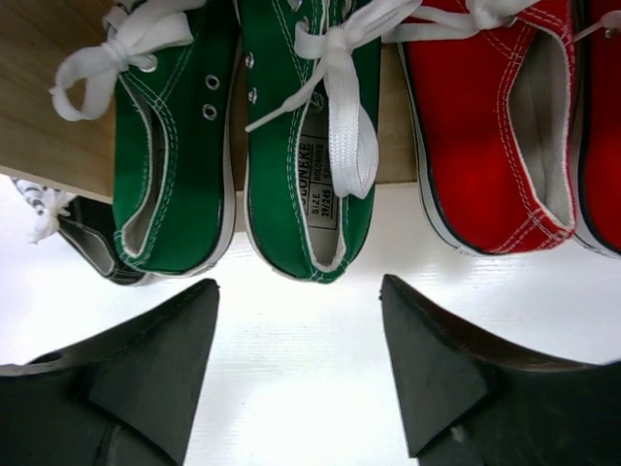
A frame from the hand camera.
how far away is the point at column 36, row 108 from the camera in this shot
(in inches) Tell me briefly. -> The estimated depth of the point at column 36, row 108 from the camera is 8 inches.
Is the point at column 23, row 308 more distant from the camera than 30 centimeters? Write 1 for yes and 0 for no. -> 1
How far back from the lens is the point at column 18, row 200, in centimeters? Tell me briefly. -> The estimated depth of the point at column 18, row 200 from the camera is 52 centimeters.
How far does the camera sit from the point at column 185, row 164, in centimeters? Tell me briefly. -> The point at column 185, row 164 sits 19 centimeters from the camera.
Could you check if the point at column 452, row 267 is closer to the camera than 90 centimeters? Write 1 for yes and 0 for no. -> 1
